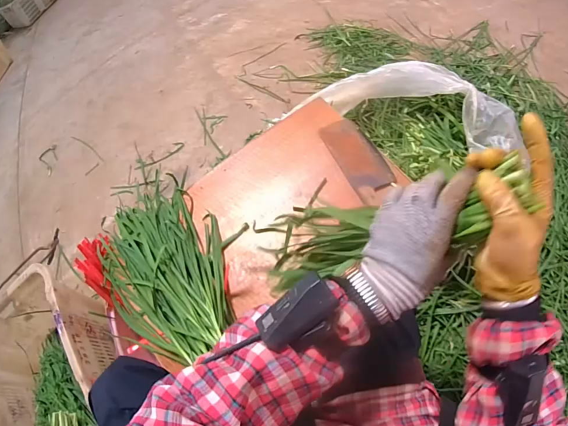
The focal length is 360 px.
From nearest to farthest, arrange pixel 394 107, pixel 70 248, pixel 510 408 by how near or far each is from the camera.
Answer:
pixel 510 408 → pixel 394 107 → pixel 70 248

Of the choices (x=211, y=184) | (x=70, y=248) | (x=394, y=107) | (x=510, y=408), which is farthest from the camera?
(x=70, y=248)

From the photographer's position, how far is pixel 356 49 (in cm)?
119.5

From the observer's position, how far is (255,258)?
661 millimetres

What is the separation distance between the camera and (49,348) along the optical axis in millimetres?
777

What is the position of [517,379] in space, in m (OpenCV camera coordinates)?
(0.185, 0.136, 0.224)

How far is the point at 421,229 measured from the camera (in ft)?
0.97

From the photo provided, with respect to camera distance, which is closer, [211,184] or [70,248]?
[211,184]

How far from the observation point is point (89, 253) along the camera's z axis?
76.9cm

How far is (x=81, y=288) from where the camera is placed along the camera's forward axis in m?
1.02

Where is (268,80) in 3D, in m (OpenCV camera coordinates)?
(-0.070, -0.466, 1.212)

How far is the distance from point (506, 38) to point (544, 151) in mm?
1330

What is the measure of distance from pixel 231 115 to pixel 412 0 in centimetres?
94.3

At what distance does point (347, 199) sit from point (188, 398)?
0.49 m

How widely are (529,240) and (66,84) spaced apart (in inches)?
73.29

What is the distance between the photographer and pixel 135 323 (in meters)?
0.65

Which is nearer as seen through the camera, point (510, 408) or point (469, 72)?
point (510, 408)

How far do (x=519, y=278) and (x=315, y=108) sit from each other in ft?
1.99

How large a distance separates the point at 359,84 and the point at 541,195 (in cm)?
61.6

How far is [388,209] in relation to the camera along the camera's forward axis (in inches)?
13.12

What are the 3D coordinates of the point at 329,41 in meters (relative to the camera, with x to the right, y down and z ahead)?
(0.145, -0.643, 1.234)

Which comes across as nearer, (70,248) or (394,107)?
(394,107)

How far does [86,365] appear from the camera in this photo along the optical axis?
0.63m
